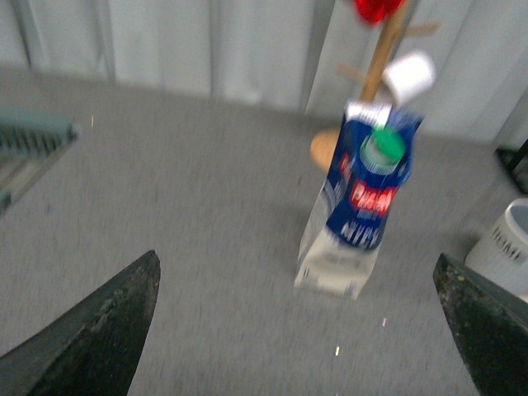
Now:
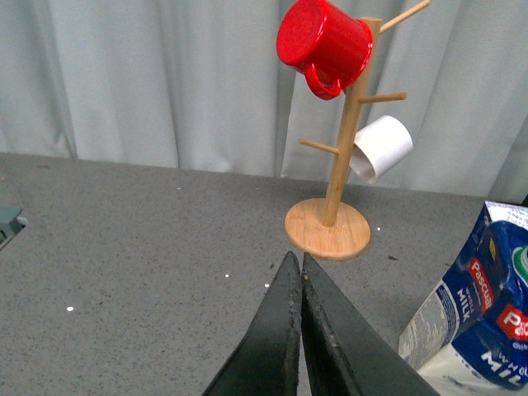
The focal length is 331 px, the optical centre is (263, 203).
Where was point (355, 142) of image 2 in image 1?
[383, 75]
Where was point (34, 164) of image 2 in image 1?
[77, 82]
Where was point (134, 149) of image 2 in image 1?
[171, 75]
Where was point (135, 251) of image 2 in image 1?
[180, 160]
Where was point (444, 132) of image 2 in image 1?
[462, 76]
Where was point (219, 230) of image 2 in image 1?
[252, 149]
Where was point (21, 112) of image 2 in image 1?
[66, 30]
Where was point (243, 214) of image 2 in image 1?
[273, 139]
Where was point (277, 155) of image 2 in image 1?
[304, 89]
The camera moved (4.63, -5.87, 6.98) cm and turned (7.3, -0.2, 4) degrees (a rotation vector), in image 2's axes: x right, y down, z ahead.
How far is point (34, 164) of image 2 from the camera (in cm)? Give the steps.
In image 1: (77, 82)
Lens distortion: small
Without the rotation = (77, 82) rotated by (-7.3, 0.2, -4) degrees = (79, 141)
Parallax in x = 79 - 34 = 45 px
Pixels from centre = 79 - 263 = -184 px
Depth = (focal length * move right - pixels from centre * move ahead) / parallax = (331 * 4.63 - (-184) * 6.98) / 45 = (1532.53 - (-1284.32)) / 45 = 2816.85 / 45 = 62.6 cm
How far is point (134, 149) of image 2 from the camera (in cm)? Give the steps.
In image 1: (171, 75)
Lens distortion: small
Without the rotation = (171, 75) rotated by (-7.3, 0.2, -4) degrees = (169, 128)
Parallax in x = 169 - 134 = 35 px
Pixels from centre = 169 - 263 = -94 px
Depth = (focal length * move right - pixels from centre * move ahead) / parallax = (331 * 4.63 - (-94) * 6.98) / 35 = (1532.53 - (-656.12)) / 35 = 2188.65 / 35 = 62.5 cm
